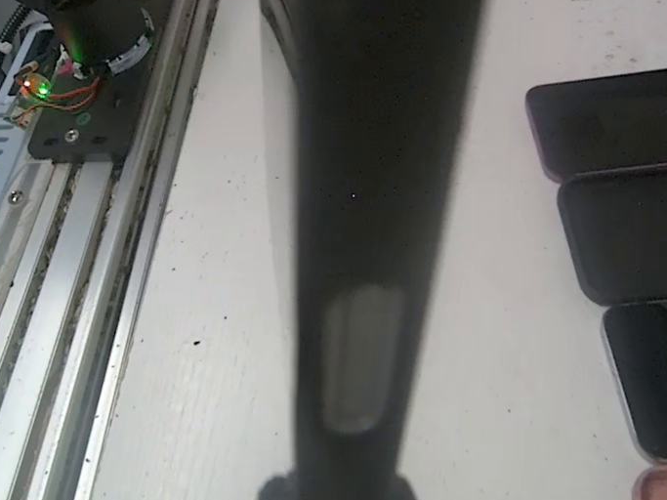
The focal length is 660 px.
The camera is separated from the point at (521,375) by 343 mm.
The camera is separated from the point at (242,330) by 373 mm.
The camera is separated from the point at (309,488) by 76 mm.
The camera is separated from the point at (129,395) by 364 mm.
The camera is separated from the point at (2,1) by 543 mm.
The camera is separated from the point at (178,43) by 495 mm.
